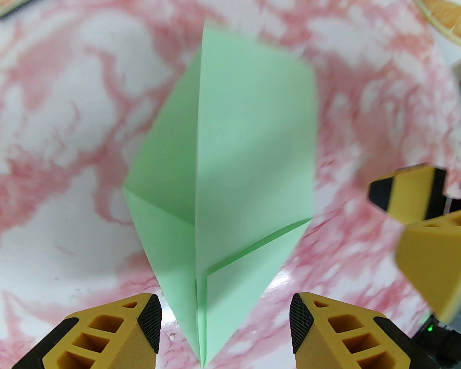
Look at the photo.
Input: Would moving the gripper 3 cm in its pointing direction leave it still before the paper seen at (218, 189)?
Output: yes
